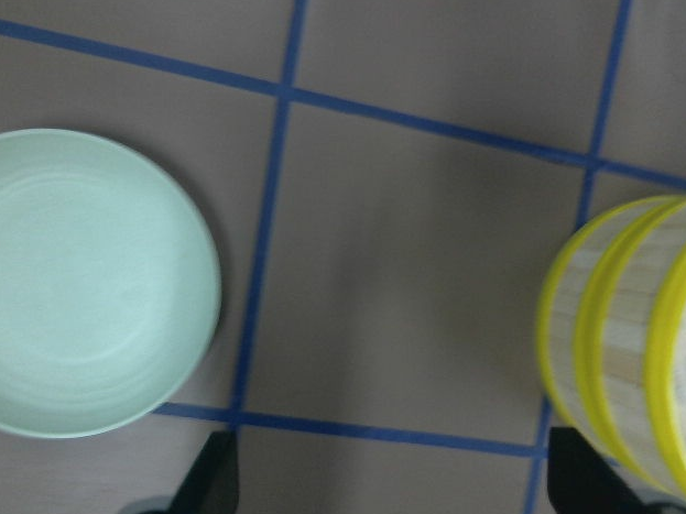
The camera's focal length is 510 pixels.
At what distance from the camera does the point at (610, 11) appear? 15.7 in
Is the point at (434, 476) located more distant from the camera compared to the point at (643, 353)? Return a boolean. True
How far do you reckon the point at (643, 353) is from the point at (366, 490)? 8.9 in
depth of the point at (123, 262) 14.0 in
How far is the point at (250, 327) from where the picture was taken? 14.7 in
